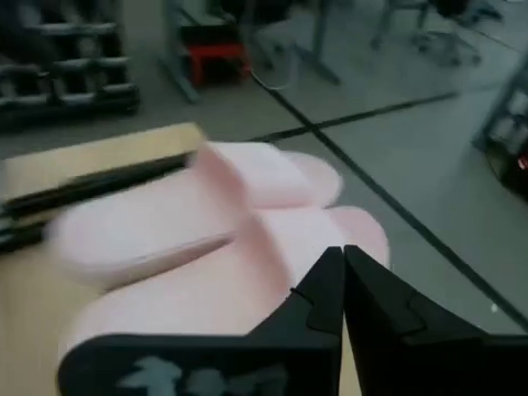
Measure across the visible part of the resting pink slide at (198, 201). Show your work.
Physical span ≈ 22.9 cm
Edge pixels: (59, 259), (310, 156)
Span in the image = √((310 - 59)² + (259 - 156)²) = 271 px
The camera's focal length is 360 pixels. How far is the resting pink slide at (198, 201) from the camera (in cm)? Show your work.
Depth = focal length × physical span / span in the image = 360 × 22.9 / 271 = 30.4 cm
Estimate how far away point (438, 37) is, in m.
3.866
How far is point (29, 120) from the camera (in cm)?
183.9
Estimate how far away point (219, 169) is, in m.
0.315
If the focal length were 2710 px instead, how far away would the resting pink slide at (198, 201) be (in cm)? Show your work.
Depth = focal length × physical span / span in the image = 2710 × 22.9 / 271 = 229.0 cm
